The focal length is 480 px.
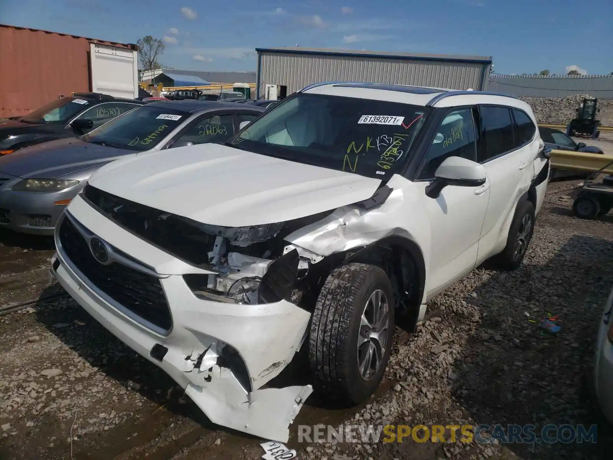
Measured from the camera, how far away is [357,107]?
375 cm

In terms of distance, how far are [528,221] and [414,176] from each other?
2.62 meters

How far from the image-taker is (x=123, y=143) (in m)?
5.67

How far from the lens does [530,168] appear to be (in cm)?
494

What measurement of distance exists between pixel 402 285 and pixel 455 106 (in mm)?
1477

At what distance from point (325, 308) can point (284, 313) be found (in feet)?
0.90

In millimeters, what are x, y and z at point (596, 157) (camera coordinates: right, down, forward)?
(5706, -1427, 9367)

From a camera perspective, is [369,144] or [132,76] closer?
[369,144]

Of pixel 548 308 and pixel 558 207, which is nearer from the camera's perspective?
pixel 548 308

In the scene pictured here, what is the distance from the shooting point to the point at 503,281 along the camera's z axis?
4992 millimetres

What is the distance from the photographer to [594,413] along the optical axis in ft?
9.75

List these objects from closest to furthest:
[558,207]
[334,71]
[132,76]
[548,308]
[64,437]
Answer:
[64,437] → [548,308] → [558,207] → [132,76] → [334,71]

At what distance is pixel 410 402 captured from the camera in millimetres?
3002

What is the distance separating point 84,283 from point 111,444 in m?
0.92

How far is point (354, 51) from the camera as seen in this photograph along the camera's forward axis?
3086 centimetres

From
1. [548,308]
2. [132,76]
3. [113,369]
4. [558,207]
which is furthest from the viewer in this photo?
[132,76]

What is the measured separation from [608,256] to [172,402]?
581cm

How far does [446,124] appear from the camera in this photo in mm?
3592

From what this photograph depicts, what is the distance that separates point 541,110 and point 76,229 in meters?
40.5

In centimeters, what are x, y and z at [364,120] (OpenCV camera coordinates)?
(44, -83, 360)

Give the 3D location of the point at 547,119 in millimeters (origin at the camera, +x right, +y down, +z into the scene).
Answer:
(17829, -8171, 35219)

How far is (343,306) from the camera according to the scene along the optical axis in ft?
8.41

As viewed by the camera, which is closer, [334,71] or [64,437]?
[64,437]
